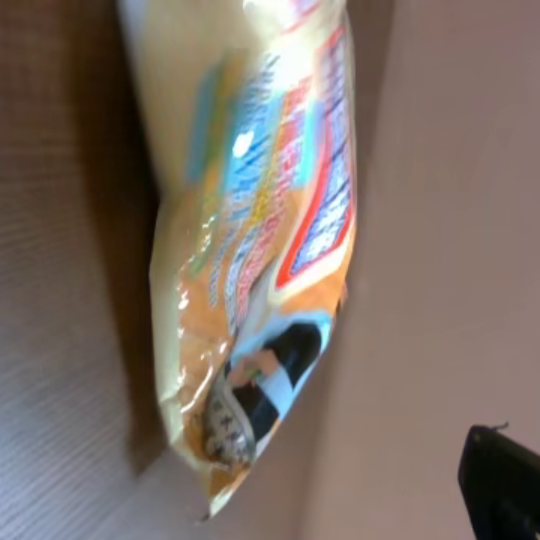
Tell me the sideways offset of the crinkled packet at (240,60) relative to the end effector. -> 0.3cm to the right
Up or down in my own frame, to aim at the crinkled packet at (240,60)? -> up
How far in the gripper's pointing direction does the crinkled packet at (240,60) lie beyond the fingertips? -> 4.2cm
